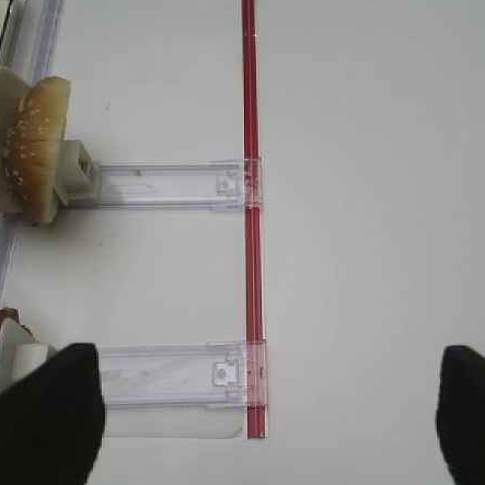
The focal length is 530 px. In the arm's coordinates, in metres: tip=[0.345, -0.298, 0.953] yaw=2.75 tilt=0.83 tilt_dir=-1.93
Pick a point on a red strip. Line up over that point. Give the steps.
Red strip: pixel (252, 153)
Spot straight below the gripper: (278, 456)
Gap right in the image ≈ -0.020 m
Gap up in the image ≈ 0.206 m
Image right, in the arm's axes = (cos(yaw), sin(yaw)) = (cos(2.75), sin(2.75)) = (-0.924, 0.382)
Image up, in the arm's axes = (-sin(yaw), cos(yaw)) = (-0.382, -0.924)
Move = gap right × image right + gap up × image up = -0.020 × (-0.924, 0.382) + 0.206 × (-0.382, -0.924) = (-0.060, -0.198) m
New position = tip + move = (0.345, -0.298) + (-0.060, -0.198) = (0.285, -0.496) m
Length of the move = √((-0.060)² + (-0.198)²) = 0.207 m
Already lined up (within 0.02 m)? 0.207 ≥ 0.02, so no
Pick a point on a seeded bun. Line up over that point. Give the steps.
Seeded bun: pixel (35, 135)
Spot straight below the gripper: (278, 456)
Gap right in the image ≈ -0.133 m
Gap up in the image ≈ 0.157 m
Image right, in the arm's axes = (cos(yaw), sin(yaw)) = (cos(2.75), sin(2.75)) = (-0.924, 0.382)
Image up, in the arm's axes = (-sin(yaw), cos(yaw)) = (-0.382, -0.924)
Move = gap right × image right + gap up × image up = -0.133 × (-0.924, 0.382) + 0.157 × (-0.382, -0.924) = (0.063, -0.196) m
New position = tip + move = (0.345, -0.298) + (0.063, -0.196) = (0.408, -0.494) m
Length of the move = √(0.063² + (-0.196)²) = 0.206 m
Already lined up (within 0.02 m)? 0.206 ≥ 0.02, so no
